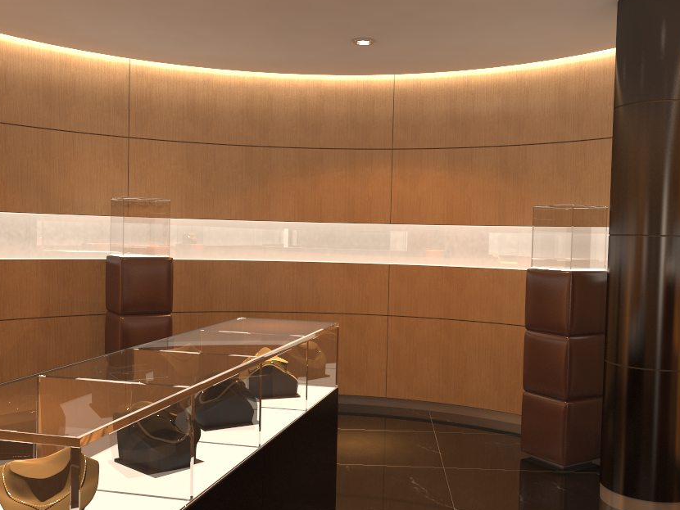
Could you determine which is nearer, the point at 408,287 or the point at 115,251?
the point at 115,251

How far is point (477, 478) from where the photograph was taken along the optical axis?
518cm

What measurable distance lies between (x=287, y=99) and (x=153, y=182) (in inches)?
61.2

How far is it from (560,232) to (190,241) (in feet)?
11.8

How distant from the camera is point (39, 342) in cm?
649

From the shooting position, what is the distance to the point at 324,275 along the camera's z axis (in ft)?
24.2

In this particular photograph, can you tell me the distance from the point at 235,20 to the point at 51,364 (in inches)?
136

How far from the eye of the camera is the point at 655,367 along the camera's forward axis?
176 inches

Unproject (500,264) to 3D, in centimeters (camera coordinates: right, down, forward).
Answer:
(151, 9, 678)

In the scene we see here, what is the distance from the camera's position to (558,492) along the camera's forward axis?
492 centimetres

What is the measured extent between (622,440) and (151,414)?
3.52 meters

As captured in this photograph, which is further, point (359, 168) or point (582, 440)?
point (359, 168)

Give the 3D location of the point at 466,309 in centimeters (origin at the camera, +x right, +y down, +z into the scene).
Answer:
(122, 52, 696)

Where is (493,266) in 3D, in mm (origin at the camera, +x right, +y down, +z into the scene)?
(1451, 108, 6824)

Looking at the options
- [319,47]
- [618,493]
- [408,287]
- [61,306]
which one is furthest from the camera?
[408,287]

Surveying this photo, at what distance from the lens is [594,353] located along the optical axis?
548 centimetres

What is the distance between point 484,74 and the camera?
6854 mm

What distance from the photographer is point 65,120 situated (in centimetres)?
657

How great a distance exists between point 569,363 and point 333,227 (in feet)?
9.46

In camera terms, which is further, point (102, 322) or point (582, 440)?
point (102, 322)

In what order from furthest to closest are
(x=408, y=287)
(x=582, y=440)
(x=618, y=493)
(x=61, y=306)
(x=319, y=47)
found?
(x=408, y=287) > (x=61, y=306) > (x=319, y=47) > (x=582, y=440) > (x=618, y=493)

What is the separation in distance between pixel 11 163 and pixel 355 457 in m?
3.80

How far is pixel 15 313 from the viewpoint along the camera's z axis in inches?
249
